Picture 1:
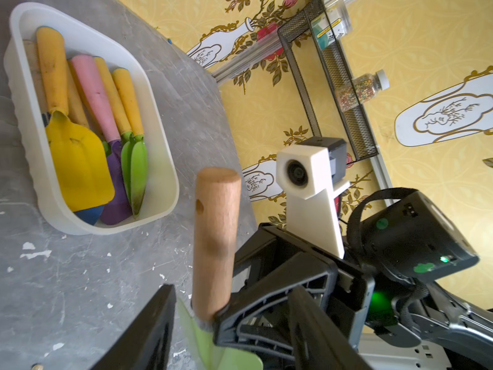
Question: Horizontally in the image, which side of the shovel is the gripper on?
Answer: right

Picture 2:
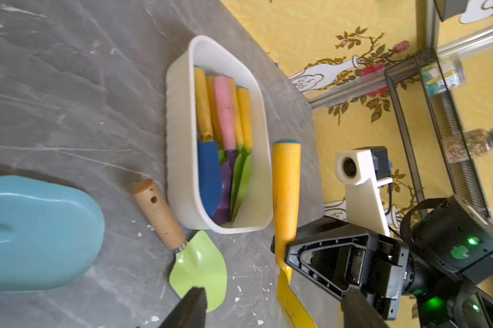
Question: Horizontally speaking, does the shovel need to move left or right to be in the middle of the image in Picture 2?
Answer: right

